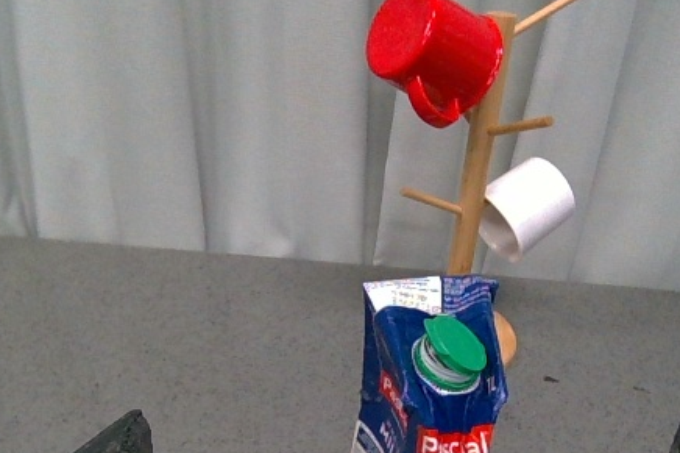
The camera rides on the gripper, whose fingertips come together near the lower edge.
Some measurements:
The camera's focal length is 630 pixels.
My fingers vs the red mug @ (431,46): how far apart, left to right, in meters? 0.044 meters to the right
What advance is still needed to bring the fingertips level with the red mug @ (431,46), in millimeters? 357 millimeters
